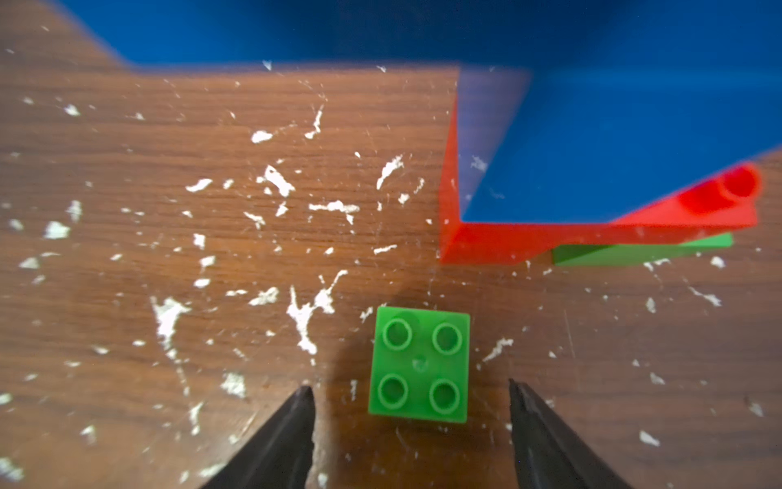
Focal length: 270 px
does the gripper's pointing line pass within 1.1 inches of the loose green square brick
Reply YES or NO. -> YES
